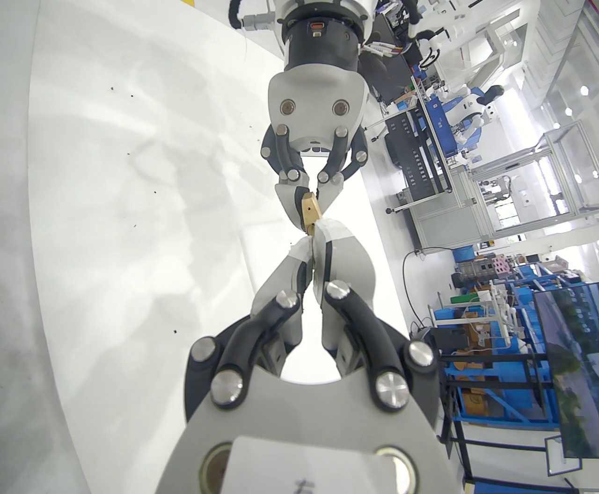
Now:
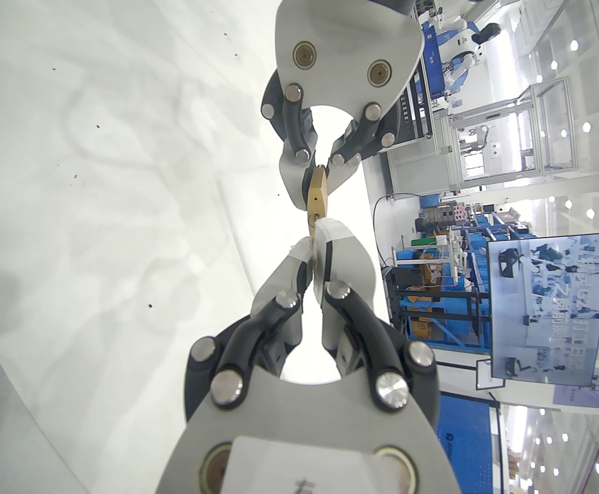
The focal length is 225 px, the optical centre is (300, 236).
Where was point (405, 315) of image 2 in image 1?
[453, 385]
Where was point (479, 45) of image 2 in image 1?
[486, 105]
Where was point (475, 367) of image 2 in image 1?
[544, 448]
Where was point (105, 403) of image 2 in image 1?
[126, 413]
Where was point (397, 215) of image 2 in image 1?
[429, 271]
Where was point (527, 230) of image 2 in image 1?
[579, 278]
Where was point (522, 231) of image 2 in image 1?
[573, 280]
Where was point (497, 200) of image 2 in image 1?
[540, 250]
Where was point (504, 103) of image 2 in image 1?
[522, 153]
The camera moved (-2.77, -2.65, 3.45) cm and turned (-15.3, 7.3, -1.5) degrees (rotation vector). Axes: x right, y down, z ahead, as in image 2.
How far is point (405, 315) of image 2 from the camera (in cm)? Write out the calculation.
In image 1: (453, 385)
Lens distortion: too large to triangulate
Estimated depth ~ 247.8 cm
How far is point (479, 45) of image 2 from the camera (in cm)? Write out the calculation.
In image 1: (486, 105)
Lens distortion: too large to triangulate
Estimated depth ~ 264.7 cm
